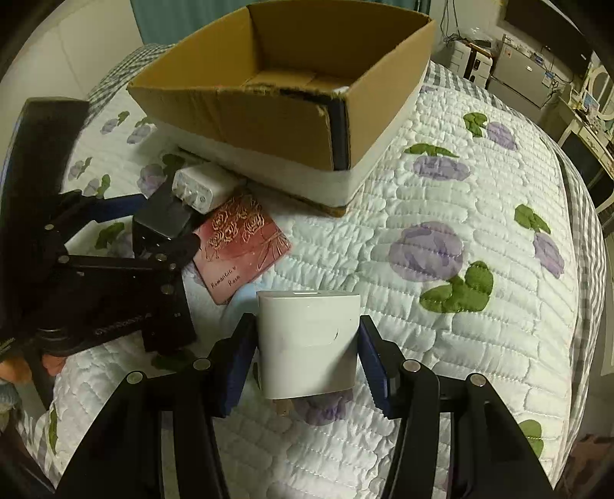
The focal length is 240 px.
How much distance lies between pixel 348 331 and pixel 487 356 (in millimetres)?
80

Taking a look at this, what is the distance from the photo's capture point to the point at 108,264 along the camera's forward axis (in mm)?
88

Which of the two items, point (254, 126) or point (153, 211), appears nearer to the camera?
point (254, 126)

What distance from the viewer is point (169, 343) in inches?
5.41

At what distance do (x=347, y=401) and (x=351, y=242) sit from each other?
10.4 cm

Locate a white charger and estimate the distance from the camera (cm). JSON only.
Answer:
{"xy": [307, 338], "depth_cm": 9.9}

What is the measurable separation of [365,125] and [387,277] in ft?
0.28

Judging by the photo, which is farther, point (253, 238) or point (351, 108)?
point (253, 238)

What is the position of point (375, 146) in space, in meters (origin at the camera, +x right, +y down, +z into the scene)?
(0.042, -0.067, 0.128)

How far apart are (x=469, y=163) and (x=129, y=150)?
0.39 meters

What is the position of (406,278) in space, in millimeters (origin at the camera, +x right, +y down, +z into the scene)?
(58, 12, 127)

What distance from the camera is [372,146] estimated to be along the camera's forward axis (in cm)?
12.4

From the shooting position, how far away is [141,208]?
0.14 m

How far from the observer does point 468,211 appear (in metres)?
0.13

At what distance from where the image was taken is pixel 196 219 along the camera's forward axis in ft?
0.55

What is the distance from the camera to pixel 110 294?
0.270 ft

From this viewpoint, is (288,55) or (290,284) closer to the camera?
(290,284)

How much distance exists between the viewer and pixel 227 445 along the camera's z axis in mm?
97
